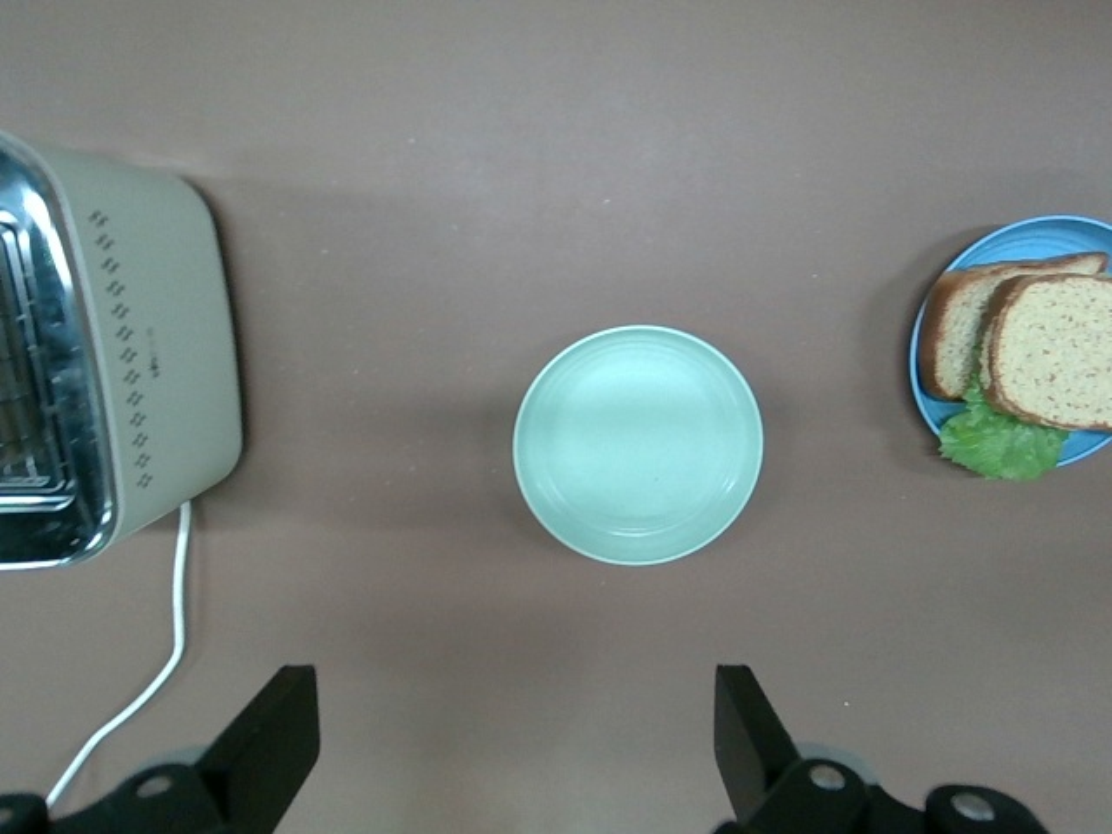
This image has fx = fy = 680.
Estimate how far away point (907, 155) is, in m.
0.51
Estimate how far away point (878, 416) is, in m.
0.55
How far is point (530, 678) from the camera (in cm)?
61.6
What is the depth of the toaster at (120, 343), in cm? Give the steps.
True span: about 24.0 cm
Opposite edges: (120, 162), (120, 537)
Span in the image = 537 - 162 = 375 px
Depth = focal length * true span / span in the image = 680 * 24.0 / 375 = 43.5 cm
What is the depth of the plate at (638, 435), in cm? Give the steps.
True span: about 20.0 cm
Opposite edges: (513, 444), (761, 444)
Span in the image = 761 - 513 = 248 px
Depth = focal length * true span / span in the image = 680 * 20.0 / 248 = 54.8 cm
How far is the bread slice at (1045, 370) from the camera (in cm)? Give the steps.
True span: about 10.4 cm
Opposite edges: (1045, 277), (1045, 424)
Span in the image = 424 - 277 = 147 px
Depth = focal length * true span / span in the image = 680 * 10.4 / 147 = 48.1 cm
